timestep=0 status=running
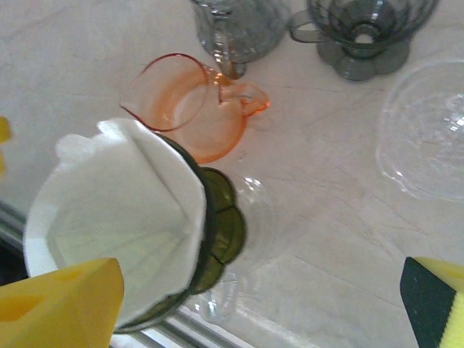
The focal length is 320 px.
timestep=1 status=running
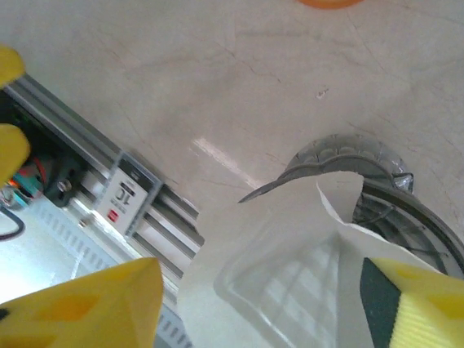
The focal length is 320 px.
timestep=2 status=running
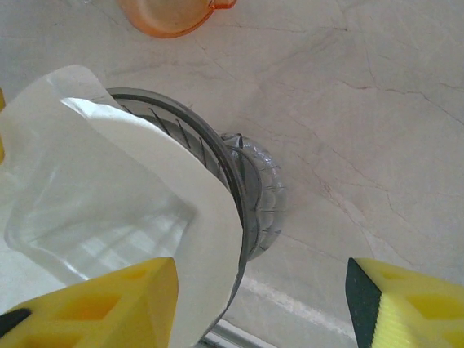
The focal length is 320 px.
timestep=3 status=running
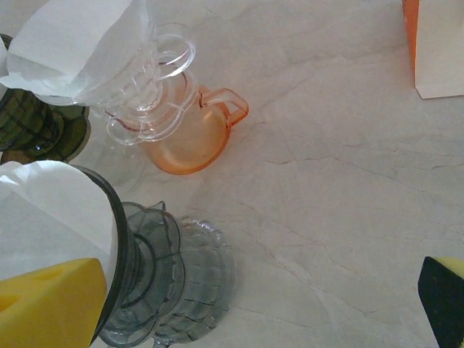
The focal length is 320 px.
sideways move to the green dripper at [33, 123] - Left by 196 mm
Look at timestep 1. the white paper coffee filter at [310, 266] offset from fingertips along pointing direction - 52 mm
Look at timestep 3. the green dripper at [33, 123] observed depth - 275 mm
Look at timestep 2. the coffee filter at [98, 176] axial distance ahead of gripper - 56 mm
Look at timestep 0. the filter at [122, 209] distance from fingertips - 138 mm
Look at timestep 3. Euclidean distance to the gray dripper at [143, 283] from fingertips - 135 mm
